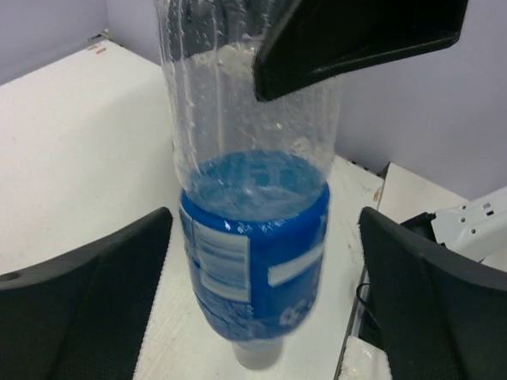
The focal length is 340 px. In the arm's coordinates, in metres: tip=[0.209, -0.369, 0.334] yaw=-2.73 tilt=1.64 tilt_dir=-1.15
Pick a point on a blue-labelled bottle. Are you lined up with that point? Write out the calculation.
Blue-labelled bottle: at (252, 160)
Spot straight below the gripper: (261, 232)
Error right in the image ≈ -0.013 m
Error up in the image ≈ -0.003 m
Image right, in the arm's axes = (cos(yaw), sin(yaw)) = (cos(-2.73), sin(-2.73)) = (-0.916, -0.400)
Image up, in the arm's axes = (-sin(yaw), cos(yaw)) = (0.400, -0.916)
Move = error right * image right + error up * image up = -0.013 * (-0.916, -0.400) + (-0.003) * (0.400, -0.916) = (0.011, 0.008) m
New position = tip + move = (0.209, -0.369) + (0.011, 0.008) = (0.220, -0.361) m
Length of the move = sqrt(0.011^2 + 0.008^2) = 0.014 m
Lined up (within 0.02 m)? 0.014 < 0.02, so yes
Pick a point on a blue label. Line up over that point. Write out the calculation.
Blue label: at (254, 268)
Spot straight below the gripper: (261, 232)
Error right in the image ≈ -0.005 m
Error up in the image ≈ -0.025 m
Image right, in the arm's axes = (cos(yaw), sin(yaw)) = (cos(-2.73), sin(-2.73)) = (-0.916, -0.400)
Image up, in the arm's axes = (-sin(yaw), cos(yaw)) = (0.400, -0.916)
Move = error right * image right + error up * image up = -0.005 * (-0.916, -0.400) + (-0.025) * (0.400, -0.916) = (-0.005, 0.025) m
New position = tip + move = (0.209, -0.369) + (-0.005, 0.025) = (0.204, -0.344) m
Length of the move = sqrt((-0.005)^2 + 0.025^2) = 0.025 m
Lined up already (within 0.02 m)? 0.025 >= 0.02, so no
